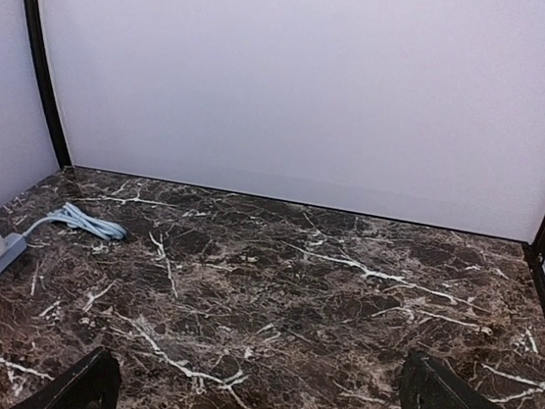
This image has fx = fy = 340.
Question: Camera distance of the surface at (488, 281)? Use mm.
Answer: 427 mm

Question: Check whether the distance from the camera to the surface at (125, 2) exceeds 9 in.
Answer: yes

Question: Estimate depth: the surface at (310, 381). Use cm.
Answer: 32.2 cm

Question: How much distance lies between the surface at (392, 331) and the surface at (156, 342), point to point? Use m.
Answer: 0.285 m

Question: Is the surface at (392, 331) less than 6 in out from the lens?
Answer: no

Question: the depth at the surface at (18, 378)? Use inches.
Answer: 11.4 in

